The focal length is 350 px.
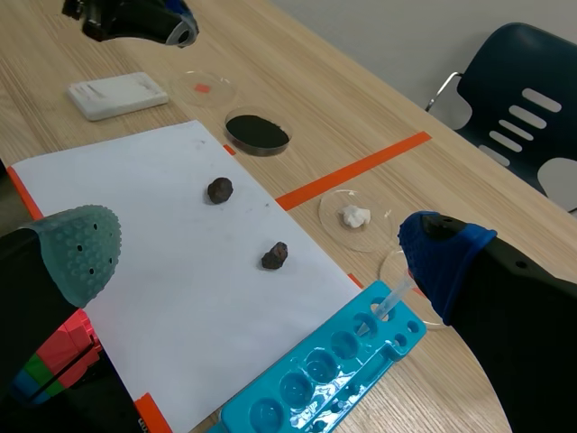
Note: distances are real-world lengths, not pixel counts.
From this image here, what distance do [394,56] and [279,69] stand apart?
0.707 metres

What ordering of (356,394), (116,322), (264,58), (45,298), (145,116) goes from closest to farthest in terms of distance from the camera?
(45,298), (356,394), (116,322), (145,116), (264,58)

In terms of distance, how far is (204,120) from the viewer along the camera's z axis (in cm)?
45.9

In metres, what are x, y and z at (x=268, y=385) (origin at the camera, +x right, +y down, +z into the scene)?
(-0.015, 0.098, 0.202)

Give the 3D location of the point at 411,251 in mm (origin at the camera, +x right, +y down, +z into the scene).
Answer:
(35, 11, 106)

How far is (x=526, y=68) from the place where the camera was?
3.122ft

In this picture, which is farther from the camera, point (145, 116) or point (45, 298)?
point (145, 116)

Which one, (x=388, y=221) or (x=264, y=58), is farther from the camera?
(x=264, y=58)

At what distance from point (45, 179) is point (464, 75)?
43.68 inches

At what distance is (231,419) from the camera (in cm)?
19.3

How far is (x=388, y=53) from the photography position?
45.14 inches

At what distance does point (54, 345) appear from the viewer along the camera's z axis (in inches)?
9.51

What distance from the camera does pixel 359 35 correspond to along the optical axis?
1.152m

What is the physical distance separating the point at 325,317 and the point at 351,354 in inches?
3.51

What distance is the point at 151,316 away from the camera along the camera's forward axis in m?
0.282

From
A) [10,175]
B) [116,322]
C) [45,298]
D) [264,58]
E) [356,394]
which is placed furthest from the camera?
[264,58]

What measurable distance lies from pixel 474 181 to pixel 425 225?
0.479 meters

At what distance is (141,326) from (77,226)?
21.4cm

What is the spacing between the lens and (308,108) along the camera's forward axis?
21.13 inches

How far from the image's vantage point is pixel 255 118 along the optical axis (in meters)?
0.482

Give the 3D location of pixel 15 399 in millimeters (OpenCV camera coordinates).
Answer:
(-179, 119, 224)

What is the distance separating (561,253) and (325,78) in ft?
1.442

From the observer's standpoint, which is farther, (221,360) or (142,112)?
(142,112)
